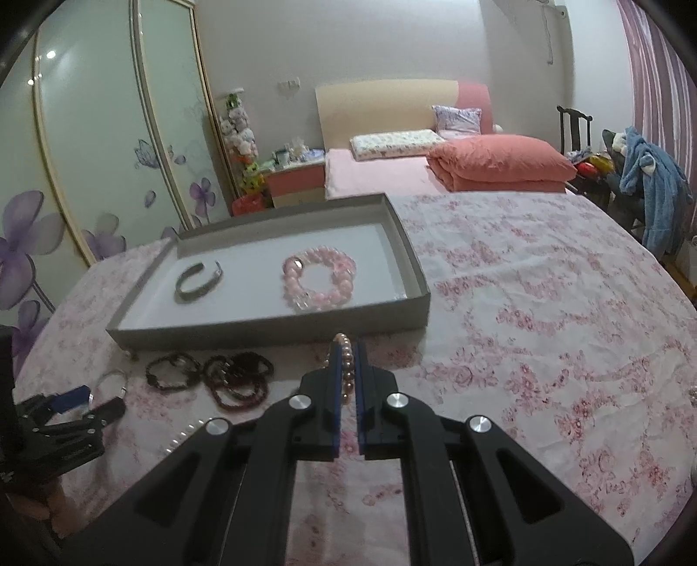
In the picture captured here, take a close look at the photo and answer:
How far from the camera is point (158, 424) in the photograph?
0.503 ft

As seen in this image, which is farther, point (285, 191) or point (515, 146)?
point (285, 191)

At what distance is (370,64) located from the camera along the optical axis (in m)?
1.598

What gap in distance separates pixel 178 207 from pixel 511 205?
1710 millimetres

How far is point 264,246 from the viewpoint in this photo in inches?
13.27

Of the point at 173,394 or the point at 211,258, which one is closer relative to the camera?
the point at 173,394

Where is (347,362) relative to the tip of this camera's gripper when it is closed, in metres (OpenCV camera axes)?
(-0.001, 0.000, -0.009)

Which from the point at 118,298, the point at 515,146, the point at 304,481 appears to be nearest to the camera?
the point at 304,481

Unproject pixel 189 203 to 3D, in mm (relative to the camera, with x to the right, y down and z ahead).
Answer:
(-1036, -530, 1483)

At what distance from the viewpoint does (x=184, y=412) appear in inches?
6.45

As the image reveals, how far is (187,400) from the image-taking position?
17.3cm

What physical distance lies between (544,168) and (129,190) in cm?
200.7

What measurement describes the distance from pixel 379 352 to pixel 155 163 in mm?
1652

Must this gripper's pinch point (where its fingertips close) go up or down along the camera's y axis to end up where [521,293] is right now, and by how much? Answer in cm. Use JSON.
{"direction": "up", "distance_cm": 2.8}

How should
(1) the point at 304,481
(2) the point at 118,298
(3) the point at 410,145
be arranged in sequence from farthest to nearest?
1. (3) the point at 410,145
2. (2) the point at 118,298
3. (1) the point at 304,481

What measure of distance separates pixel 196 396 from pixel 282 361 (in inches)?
3.12

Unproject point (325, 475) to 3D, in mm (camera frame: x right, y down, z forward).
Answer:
(-13, 111, 126)

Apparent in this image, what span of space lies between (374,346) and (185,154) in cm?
188.3

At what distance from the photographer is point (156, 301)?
0.282m

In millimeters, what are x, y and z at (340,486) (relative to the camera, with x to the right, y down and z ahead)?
(-4, 115, 120)

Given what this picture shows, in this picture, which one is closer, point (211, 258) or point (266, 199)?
point (211, 258)

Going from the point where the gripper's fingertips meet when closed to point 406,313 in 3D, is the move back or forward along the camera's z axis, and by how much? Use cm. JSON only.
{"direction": "forward", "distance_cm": 6.0}

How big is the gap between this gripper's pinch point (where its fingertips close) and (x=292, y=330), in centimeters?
7.7

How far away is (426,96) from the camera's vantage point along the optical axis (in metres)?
1.710

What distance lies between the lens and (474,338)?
0.186 meters

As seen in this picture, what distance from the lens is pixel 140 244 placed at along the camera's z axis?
1.048 meters

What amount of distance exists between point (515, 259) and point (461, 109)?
2201 millimetres
